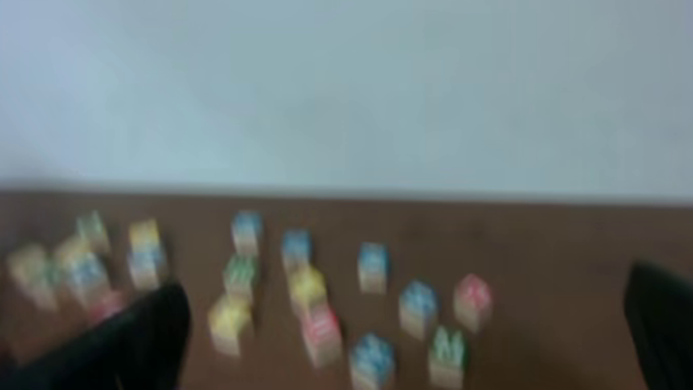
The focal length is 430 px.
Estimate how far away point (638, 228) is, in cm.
61.0
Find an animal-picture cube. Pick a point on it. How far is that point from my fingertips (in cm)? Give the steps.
Where the fingertips would meet: pixel (394, 307), depth ≈ 9.5 cm
Animal-picture cube: pixel (447, 354), depth ≈ 39.3 cm
Forward = object depth - fingertip depth = 39.3 - 9.5 = 29.8 cm
Right of the fingertips ≈ 4.9 cm
Down from the fingertips ≈ 15.4 cm
Total distance = √(forward² + right² + down²) = √(29.8² + 4.9² + 15.4²) = 33.9 cm
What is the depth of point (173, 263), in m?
0.53
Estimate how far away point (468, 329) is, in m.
0.45
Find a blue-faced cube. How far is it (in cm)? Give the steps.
Pixel: (370, 357)
Opposite edges: (351, 361), (393, 361)
Size in the image = 393 - 351 = 42 px
Physical size ≈ 3.8 cm
Distance = focal length · physical size / size in the image = 430 · 3.8 / 42 = 38.9 cm
